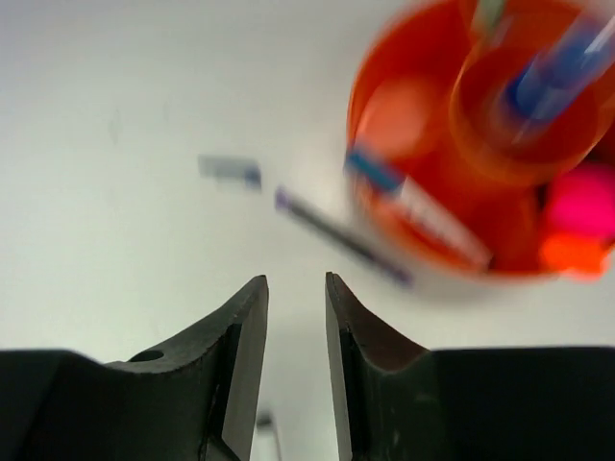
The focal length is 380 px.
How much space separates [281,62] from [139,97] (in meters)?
0.109

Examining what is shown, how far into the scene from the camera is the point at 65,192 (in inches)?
11.19

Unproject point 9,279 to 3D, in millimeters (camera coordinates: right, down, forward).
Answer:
(-228, 35, 285)

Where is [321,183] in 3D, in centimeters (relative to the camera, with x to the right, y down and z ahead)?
(0.8, -3.5, 26.7)

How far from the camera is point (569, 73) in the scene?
122 mm

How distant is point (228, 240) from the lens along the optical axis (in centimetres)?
27.1

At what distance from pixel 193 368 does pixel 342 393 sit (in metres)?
0.031

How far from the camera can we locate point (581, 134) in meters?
0.146

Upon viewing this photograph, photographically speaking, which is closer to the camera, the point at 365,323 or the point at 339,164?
the point at 365,323

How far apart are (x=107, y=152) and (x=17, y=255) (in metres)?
0.105

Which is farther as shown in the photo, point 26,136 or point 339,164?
point 26,136

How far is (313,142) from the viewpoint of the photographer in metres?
0.269

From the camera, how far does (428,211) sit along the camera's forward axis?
17.7cm

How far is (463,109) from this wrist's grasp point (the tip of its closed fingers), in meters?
0.100

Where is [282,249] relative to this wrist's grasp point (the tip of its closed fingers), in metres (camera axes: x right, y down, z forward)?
(-0.013, -0.008, 0.119)

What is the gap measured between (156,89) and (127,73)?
27mm

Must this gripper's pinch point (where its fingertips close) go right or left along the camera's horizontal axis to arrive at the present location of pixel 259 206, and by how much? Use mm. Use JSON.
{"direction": "left", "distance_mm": 30}

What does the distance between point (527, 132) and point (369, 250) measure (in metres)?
0.133

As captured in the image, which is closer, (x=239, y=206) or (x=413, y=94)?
(x=413, y=94)

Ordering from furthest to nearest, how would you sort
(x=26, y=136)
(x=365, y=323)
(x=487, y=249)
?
1. (x=26, y=136)
2. (x=487, y=249)
3. (x=365, y=323)

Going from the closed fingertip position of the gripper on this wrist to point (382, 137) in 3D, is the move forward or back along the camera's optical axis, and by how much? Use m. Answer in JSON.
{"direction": "forward", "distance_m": 0.037}

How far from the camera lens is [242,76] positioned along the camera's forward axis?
276mm

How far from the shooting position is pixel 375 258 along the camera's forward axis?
262mm

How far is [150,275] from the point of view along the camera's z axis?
275mm

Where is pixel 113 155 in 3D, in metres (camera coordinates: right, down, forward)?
(-0.146, -0.059, 0.282)

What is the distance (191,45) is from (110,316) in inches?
8.24

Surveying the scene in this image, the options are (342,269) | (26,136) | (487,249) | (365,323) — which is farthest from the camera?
(26,136)
